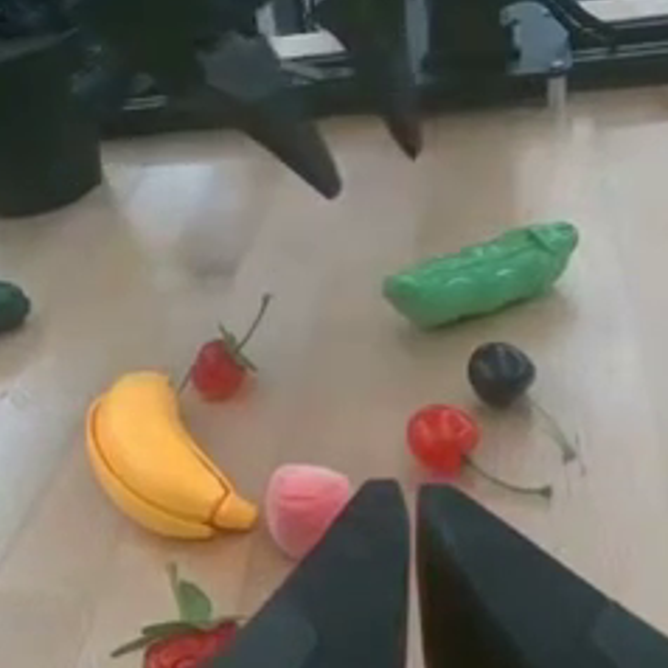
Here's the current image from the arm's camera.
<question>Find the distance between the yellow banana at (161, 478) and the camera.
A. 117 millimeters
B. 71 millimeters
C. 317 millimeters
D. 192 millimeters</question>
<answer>C</answer>
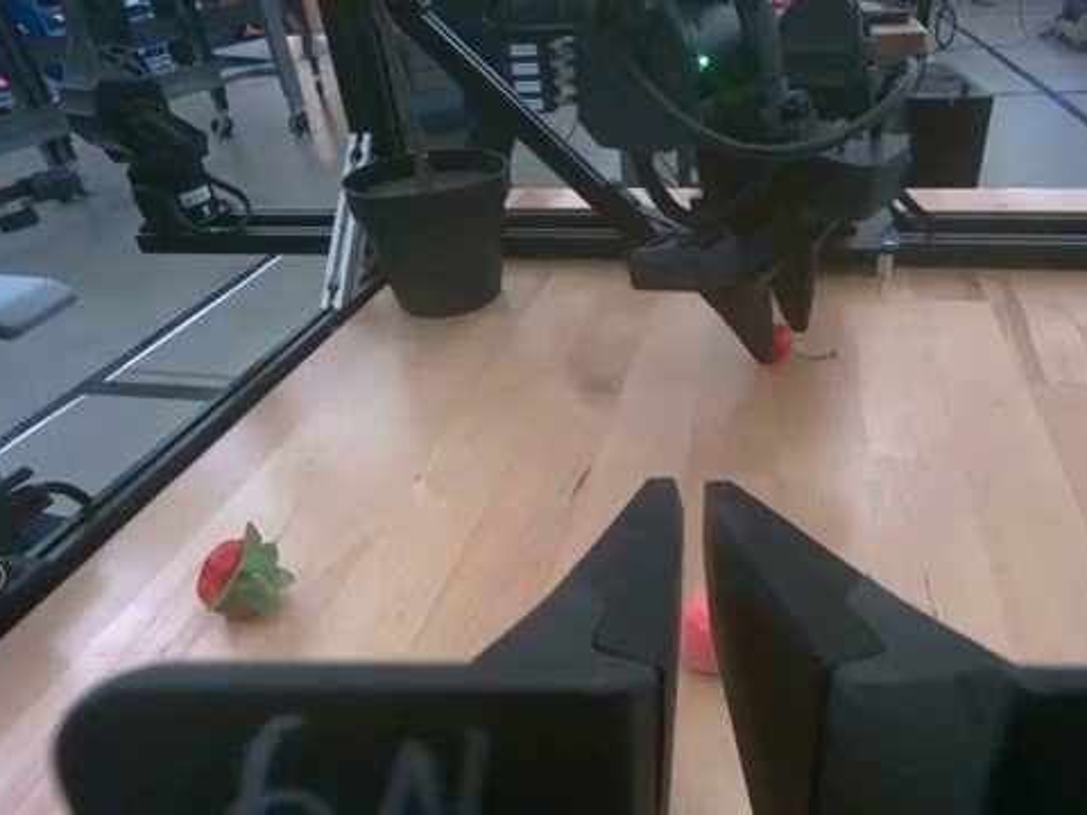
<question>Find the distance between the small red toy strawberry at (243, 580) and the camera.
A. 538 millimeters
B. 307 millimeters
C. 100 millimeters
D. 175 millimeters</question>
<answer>B</answer>
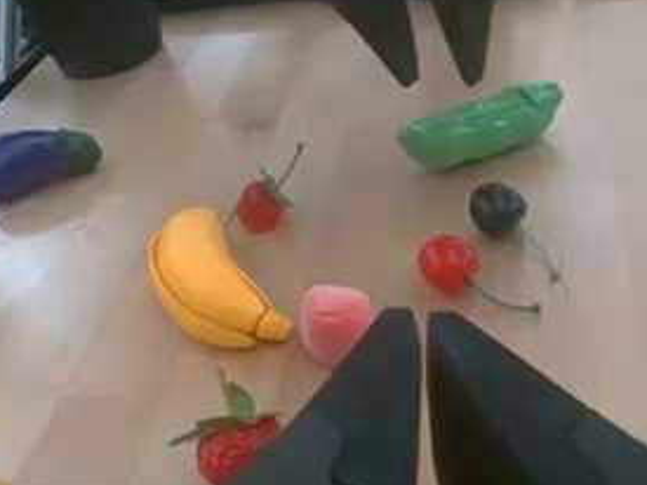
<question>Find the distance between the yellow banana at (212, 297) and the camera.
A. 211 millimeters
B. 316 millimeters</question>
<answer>B</answer>
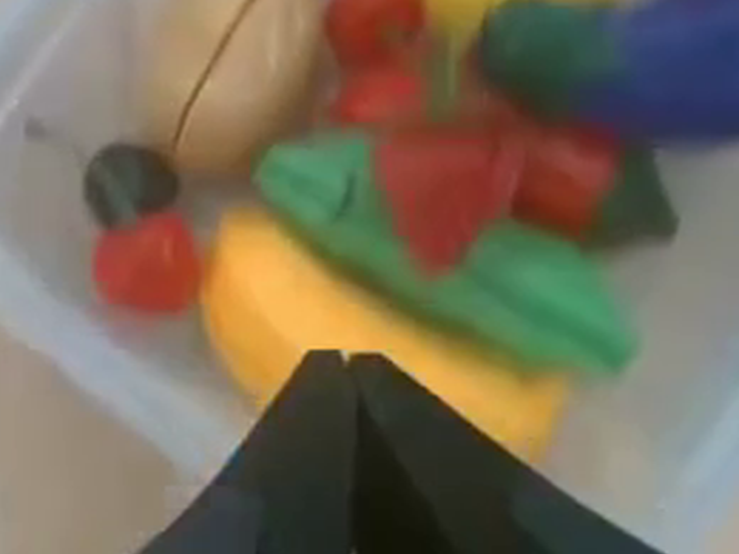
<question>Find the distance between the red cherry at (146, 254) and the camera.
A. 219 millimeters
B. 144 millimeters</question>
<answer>A</answer>
